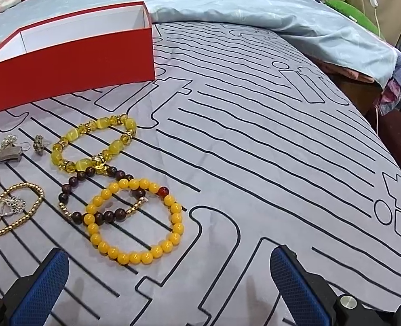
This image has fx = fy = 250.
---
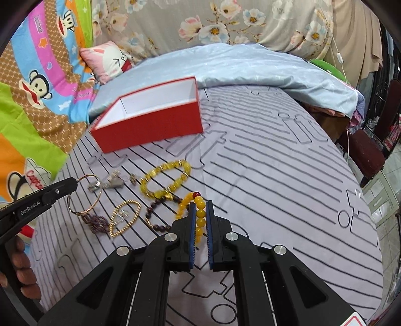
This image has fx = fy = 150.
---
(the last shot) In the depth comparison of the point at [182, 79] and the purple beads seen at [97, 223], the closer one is the purple beads seen at [97, 223].
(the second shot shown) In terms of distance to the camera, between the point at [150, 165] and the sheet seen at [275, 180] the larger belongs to the point at [150, 165].
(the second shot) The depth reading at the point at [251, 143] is 24.8 centimetres.
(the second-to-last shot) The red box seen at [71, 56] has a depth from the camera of 22.7 centimetres.
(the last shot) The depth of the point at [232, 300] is 11.1 centimetres.
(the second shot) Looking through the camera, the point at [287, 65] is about 52.6 centimetres away.
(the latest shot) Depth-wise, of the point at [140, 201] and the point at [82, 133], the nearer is the point at [140, 201].
